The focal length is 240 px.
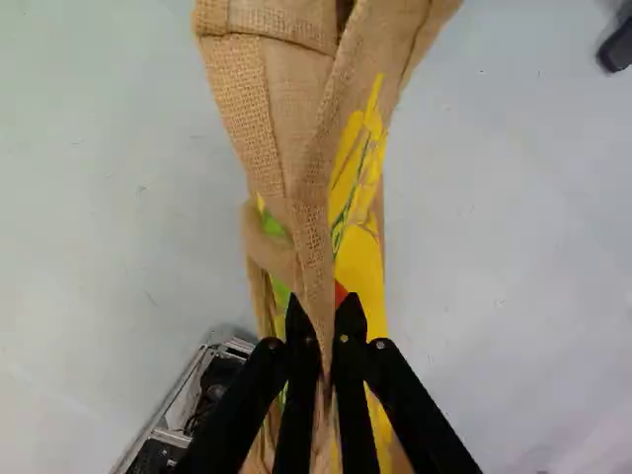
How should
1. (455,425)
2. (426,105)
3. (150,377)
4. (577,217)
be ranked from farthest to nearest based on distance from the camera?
(455,425) > (150,377) > (577,217) > (426,105)

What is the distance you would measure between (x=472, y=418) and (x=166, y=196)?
1.15 m

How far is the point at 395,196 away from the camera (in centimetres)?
57.7

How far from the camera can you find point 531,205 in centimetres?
58.7

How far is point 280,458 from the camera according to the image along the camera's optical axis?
0.08 meters

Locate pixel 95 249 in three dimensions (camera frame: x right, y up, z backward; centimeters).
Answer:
(-59.7, -0.6, -60.1)

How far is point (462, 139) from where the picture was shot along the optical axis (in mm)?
543

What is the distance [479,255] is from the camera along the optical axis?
0.62 metres

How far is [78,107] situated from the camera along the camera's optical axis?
1.672 feet

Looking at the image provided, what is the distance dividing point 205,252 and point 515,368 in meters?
0.98

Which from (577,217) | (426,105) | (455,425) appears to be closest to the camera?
(426,105)

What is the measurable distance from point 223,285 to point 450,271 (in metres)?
0.61

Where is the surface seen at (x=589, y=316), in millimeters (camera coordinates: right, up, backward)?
(780, -206, -681)

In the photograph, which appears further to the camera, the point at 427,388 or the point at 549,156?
the point at 427,388

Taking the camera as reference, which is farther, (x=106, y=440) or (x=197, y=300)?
(x=106, y=440)

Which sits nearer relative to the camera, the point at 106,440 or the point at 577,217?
the point at 577,217

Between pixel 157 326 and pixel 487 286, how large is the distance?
3.046ft

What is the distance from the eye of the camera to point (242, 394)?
101 millimetres

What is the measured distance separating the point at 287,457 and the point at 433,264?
0.62 metres

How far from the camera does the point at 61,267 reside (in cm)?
60.9

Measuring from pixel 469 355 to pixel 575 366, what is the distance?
0.37 m

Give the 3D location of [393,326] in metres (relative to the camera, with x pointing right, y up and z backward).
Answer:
(0.196, -0.229, -0.686)

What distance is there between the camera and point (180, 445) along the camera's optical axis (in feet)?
1.19
